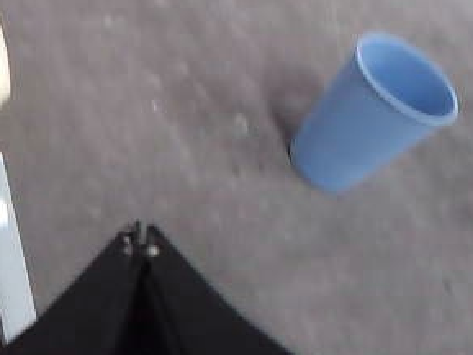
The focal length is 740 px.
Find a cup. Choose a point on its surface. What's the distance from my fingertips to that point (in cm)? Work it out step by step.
Where the fingertips would meet: at (140, 251), depth: about 13.3 cm
Cup: at (387, 98), depth: about 48.2 cm
Ahead = object depth - fingertip depth = 48.2 - 13.3 = 34.9 cm
Right of the fingertips: about 16.0 cm
Down from the fingertips: about -2.8 cm
Total distance = sqrt(ahead^2 + right^2 + down^2) = sqrt(34.9^2 + 16.0^2 + (-2.8)^2) = 38.5 cm
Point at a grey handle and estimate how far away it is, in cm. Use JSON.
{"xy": [9, 278], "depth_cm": 38.6}
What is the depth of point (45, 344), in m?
0.089
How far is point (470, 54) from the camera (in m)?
0.837
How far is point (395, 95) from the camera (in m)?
0.543
